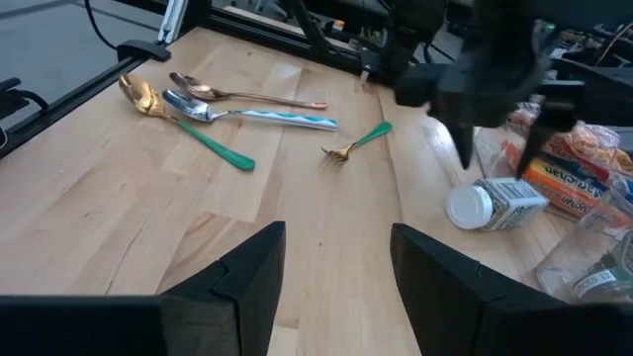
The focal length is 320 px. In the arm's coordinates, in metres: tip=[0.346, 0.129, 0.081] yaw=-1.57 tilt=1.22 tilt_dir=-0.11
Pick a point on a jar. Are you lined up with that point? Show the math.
Jar: pixel (493, 205)
Spot straight below the gripper: (274, 352)
Offset right in the image ~ 0.181 m
Offset up in the image ~ 0.130 m
Image right, in the arm's axes = (cos(yaw), sin(yaw)) = (cos(-1.57), sin(-1.57)) = (0.001, -1.000)
Image up, in the arm's axes = (-sin(yaw), cos(yaw)) = (1.000, 0.001)
Move = offset right * image right + offset up * image up = 0.181 * (0.001, -1.000) + 0.130 * (1.000, 0.001) = (0.130, -0.181) m
Target = tip + move = (0.346, 0.129) + (0.130, -0.181) = (0.476, -0.052) m
Length of the move = sqrt(0.130**2 + (-0.181)**2) = 0.223 m
Lined up (within 0.02 m)? 0.223 >= 0.02, so no
